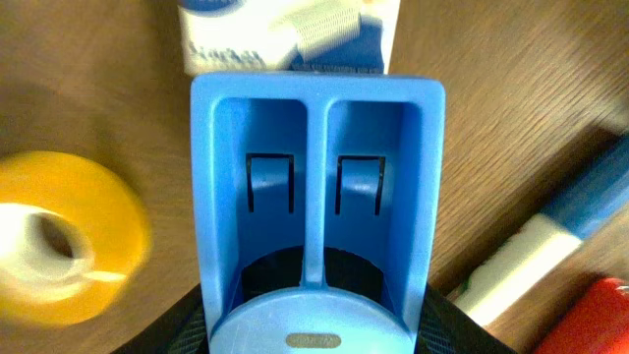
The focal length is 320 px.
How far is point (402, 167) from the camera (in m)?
0.072
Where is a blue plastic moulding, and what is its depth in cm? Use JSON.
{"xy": [317, 146], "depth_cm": 6.2}
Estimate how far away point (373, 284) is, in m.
0.082
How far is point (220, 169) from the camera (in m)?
0.067
